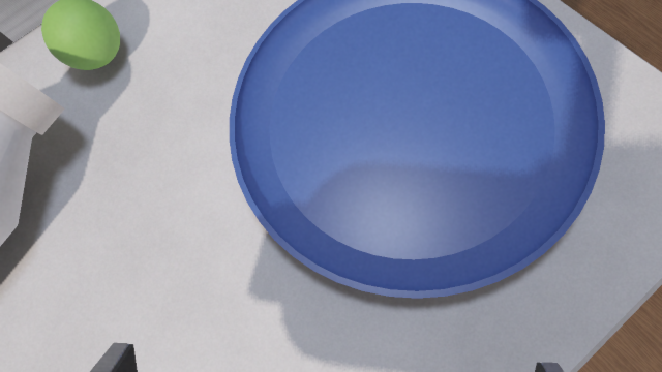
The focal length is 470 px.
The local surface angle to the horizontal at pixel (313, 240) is 21 degrees.
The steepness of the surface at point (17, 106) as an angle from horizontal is 58 degrees.
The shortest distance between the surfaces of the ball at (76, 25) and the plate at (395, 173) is 5.8 cm.
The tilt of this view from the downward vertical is 19 degrees.
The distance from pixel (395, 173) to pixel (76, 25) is 13.8 cm.
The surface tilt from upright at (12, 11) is 0 degrees.
